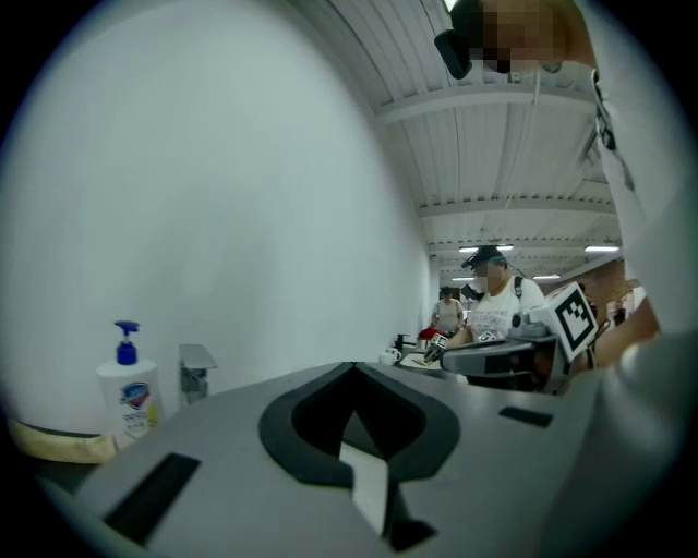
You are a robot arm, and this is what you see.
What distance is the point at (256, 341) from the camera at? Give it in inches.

About 13.1 in

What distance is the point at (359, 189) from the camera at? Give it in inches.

About 30.5 in

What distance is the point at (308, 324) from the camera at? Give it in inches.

About 18.6 in

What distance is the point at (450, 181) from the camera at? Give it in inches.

About 72.8 in

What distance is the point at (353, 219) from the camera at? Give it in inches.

About 28.4 in

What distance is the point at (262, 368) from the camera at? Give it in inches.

About 13.2 in

